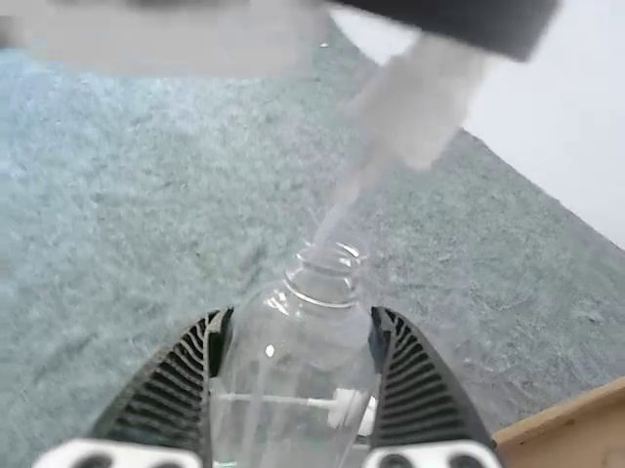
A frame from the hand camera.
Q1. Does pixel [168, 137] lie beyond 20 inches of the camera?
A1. No.

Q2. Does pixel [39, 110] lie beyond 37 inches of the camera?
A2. No.

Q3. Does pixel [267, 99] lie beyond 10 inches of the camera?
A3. Yes.

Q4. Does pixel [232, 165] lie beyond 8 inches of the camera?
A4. Yes.

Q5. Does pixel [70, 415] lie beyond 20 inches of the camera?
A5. No.

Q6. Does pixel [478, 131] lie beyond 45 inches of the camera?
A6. No.

